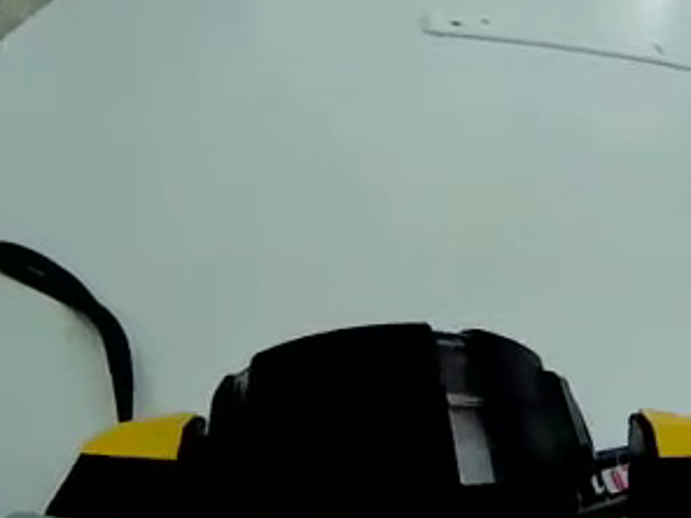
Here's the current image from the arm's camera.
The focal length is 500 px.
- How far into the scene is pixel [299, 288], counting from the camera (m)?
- About 0.205 meters.
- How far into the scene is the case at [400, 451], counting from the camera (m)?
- About 0.071 meters.
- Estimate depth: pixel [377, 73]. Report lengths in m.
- About 0.336 meters.
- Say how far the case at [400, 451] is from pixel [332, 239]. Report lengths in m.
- About 0.159 meters.
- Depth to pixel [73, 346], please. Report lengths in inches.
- About 7.0 inches.
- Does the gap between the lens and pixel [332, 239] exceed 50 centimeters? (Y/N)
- N.
